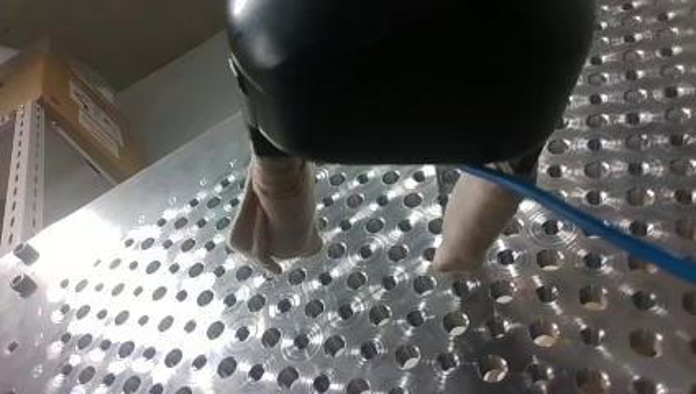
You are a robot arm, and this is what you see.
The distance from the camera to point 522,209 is 19.3 centimetres.
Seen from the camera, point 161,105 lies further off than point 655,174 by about 176.1 centimetres.
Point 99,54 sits 208.9 centimetres from the camera.
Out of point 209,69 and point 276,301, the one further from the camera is point 209,69.
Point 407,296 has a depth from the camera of 18.7 centimetres.
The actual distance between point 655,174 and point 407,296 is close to 10.1 centimetres.
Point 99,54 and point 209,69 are 48.6 centimetres apart.
